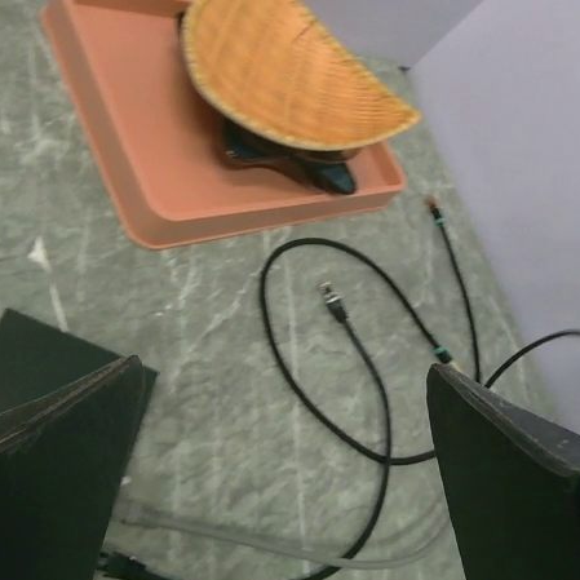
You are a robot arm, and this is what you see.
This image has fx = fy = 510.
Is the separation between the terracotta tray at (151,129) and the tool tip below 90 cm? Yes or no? yes
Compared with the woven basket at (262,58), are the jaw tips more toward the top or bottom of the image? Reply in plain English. The jaw tips are nearer the bottom of the image than the woven basket at (262,58).
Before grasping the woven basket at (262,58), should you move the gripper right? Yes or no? no
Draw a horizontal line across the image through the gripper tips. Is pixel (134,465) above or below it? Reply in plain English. Pixel (134,465) appears below the gripper tips in the image.
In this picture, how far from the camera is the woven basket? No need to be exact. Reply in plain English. Depth: 48 cm.
